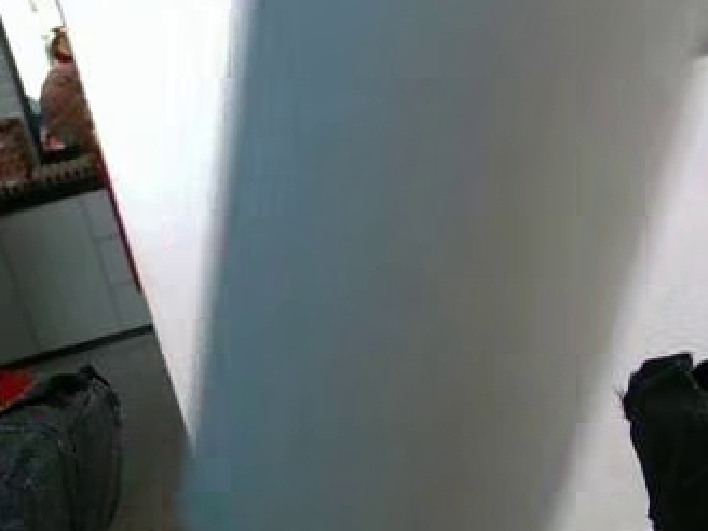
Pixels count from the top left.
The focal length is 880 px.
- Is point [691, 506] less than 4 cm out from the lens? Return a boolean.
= false
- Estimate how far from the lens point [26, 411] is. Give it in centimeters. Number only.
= 8.7
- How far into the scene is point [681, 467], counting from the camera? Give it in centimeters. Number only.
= 9.2
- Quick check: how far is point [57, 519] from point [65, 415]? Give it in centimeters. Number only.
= 1.1
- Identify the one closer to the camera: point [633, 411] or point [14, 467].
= point [14, 467]
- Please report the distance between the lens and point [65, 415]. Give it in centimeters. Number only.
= 8.6
